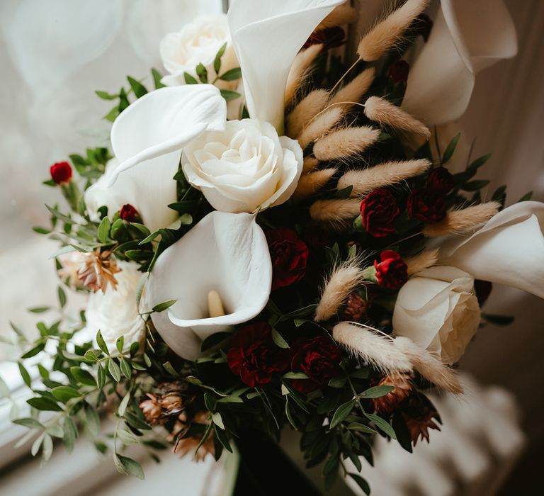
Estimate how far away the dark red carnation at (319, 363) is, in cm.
43.9
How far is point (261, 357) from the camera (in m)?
0.445
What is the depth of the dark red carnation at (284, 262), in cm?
43.9
